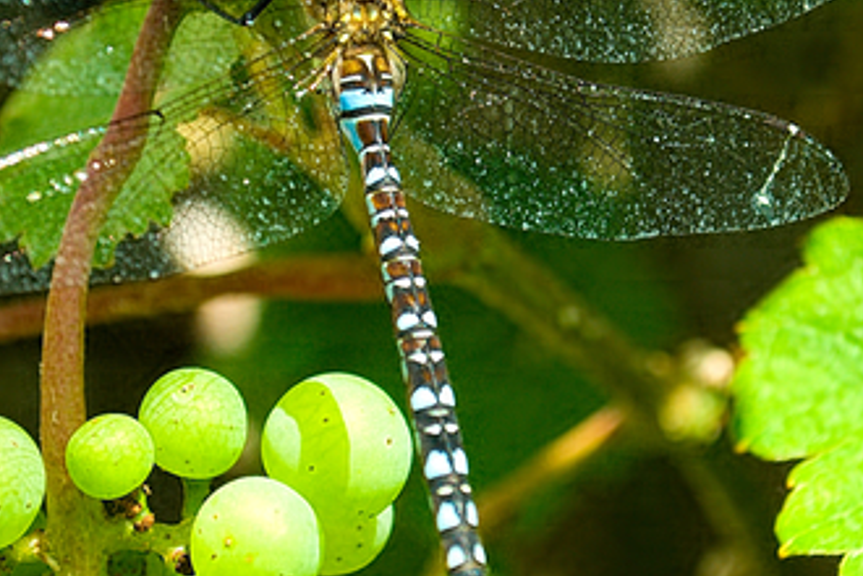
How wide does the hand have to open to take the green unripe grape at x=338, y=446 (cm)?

1.1

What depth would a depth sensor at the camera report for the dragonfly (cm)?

20.7

